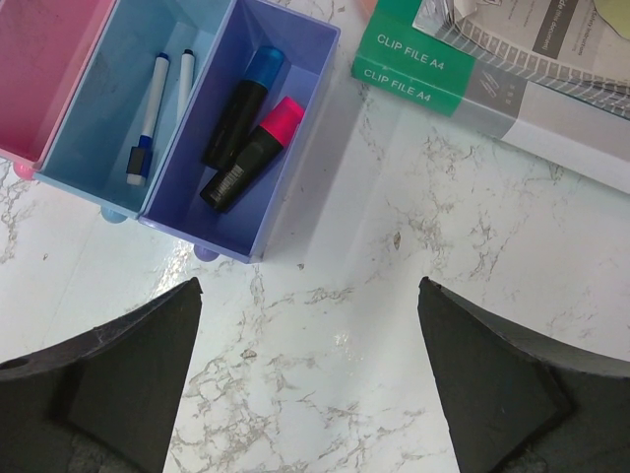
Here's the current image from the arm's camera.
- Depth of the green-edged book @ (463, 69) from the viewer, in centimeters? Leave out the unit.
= 27.9
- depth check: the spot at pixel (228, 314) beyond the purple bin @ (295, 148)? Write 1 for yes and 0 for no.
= 1
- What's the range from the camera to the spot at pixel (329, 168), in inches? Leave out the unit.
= 12.6
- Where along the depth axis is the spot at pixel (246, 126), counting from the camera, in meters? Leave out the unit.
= 0.299
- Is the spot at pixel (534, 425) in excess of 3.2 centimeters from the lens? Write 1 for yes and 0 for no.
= 1
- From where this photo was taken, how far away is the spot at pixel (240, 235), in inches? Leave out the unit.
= 12.3
